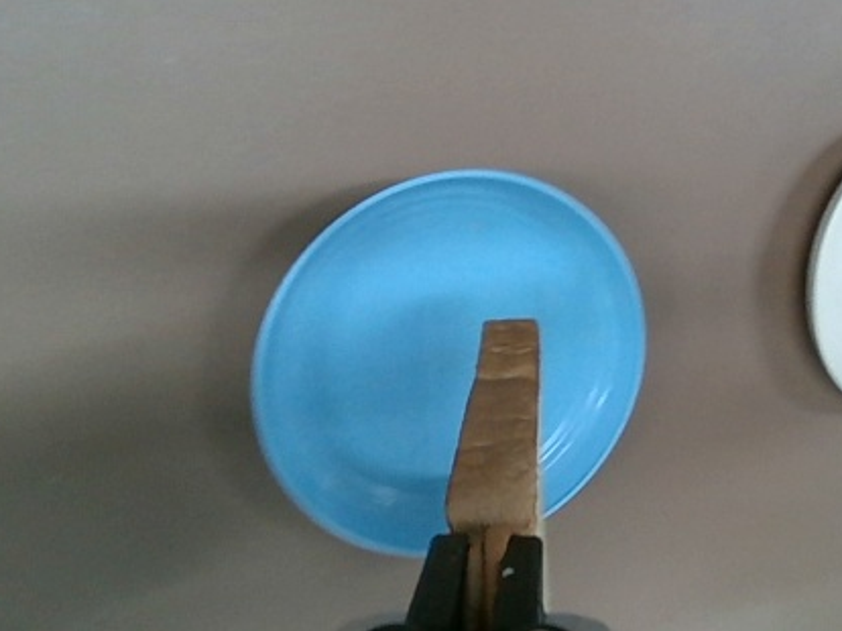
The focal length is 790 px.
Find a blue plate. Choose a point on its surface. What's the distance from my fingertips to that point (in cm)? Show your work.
Where the fingertips would meet: pixel (484, 581), depth ≈ 16.4 cm
Blue plate: pixel (371, 334), depth ≈ 38.4 cm
Forward = object depth - fingertip depth = 38.4 - 16.4 = 22.0 cm
Right of the fingertips ≈ -6.9 cm
Down from the fingertips ≈ -3.7 cm
Distance = √(forward² + right² + down²) = √(22.0² + (-6.9)² + (-3.7)²) = 23.4 cm
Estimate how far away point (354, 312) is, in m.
0.378
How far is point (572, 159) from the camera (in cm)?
41.1
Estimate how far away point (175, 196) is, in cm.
34.0
